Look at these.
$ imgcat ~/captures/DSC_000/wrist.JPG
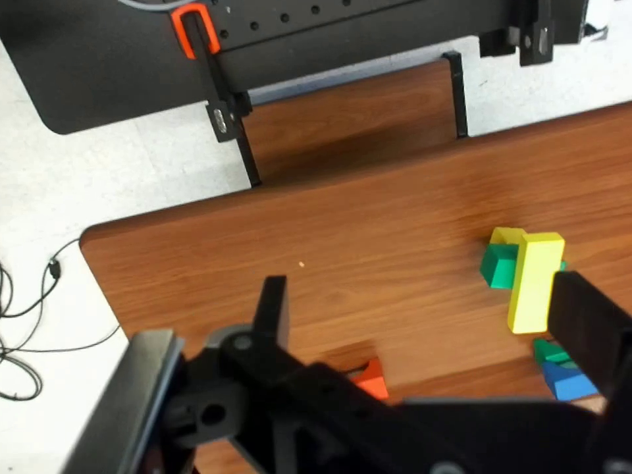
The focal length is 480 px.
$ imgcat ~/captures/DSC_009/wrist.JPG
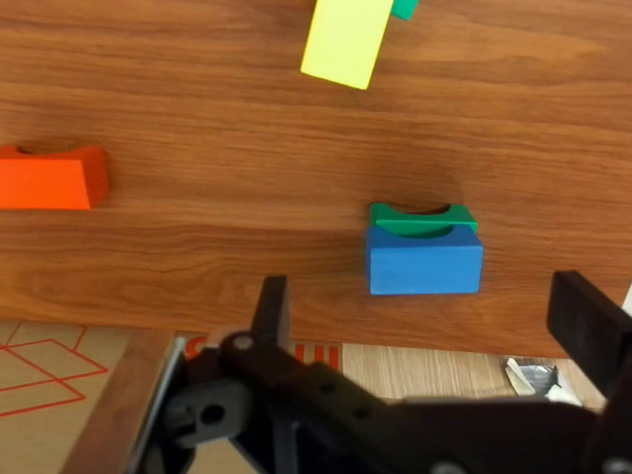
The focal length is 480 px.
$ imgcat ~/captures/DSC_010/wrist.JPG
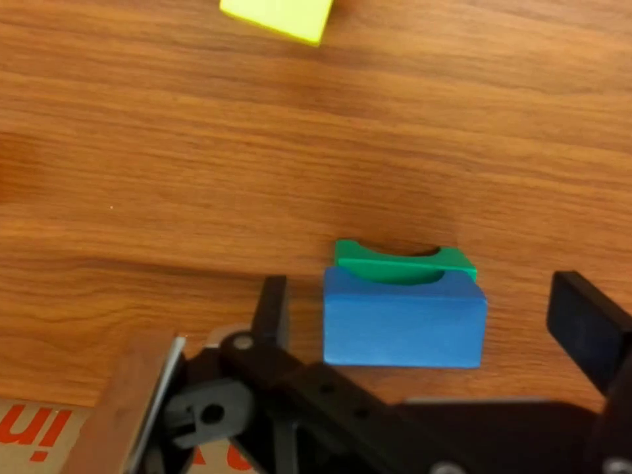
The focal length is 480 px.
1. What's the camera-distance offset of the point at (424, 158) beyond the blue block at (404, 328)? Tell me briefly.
Estimated 0.037 m.
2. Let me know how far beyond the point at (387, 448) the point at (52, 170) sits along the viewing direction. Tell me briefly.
Roughly 0.164 m farther from the camera.
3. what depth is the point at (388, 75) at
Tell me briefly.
0.220 m, roughly.
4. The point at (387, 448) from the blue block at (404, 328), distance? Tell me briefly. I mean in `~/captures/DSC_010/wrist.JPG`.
The distance is about 0.123 m.
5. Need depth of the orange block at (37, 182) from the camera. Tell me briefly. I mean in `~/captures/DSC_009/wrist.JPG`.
Around 0.283 m.
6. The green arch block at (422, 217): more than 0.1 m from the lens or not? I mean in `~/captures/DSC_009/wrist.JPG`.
yes
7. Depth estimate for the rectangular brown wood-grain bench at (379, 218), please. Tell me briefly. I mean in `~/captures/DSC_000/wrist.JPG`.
Close to 0.442 m.
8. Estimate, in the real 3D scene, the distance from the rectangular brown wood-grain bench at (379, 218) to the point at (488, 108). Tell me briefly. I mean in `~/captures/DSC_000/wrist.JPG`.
It comes to 0.930 m.
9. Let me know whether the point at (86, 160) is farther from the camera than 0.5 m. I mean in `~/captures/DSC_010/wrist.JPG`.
no
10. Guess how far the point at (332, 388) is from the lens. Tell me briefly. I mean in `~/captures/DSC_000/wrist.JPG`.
It's roughly 0.090 m from the lens.
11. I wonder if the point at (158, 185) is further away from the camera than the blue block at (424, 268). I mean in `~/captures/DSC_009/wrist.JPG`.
yes
